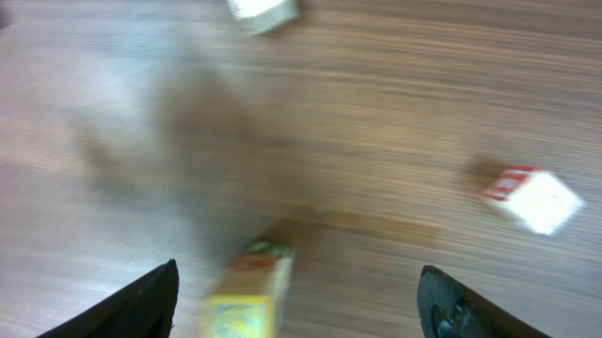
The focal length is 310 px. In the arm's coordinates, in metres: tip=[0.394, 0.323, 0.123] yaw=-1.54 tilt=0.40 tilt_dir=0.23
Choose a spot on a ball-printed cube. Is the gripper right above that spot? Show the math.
Ball-printed cube: at (528, 192)
Spot straight below the gripper: (313, 207)
Gap right in the picture: about 0.132 m
Gap up in the picture: about 0.016 m
Picture right, in the arm's axes = (cos(yaw), sin(yaw)) = (cos(-1.54), sin(-1.54)) = (0.031, -1.000)
Picture up, in the arm's axes = (-sin(yaw), cos(yaw)) = (1.000, 0.031)
Move = gap right * picture right + gap up * picture up = 0.132 * (0.031, -1.000) + 0.016 * (1.000, 0.031) = (0.020, -0.132) m
Goal = tip + move = (0.394, 0.323) + (0.020, -0.132) = (0.414, 0.191) m
Length of the move = sqrt(0.020^2 + (-0.132)^2) = 0.134 m
Lined up (within 0.02 m)? 0.134 >= 0.02, so no
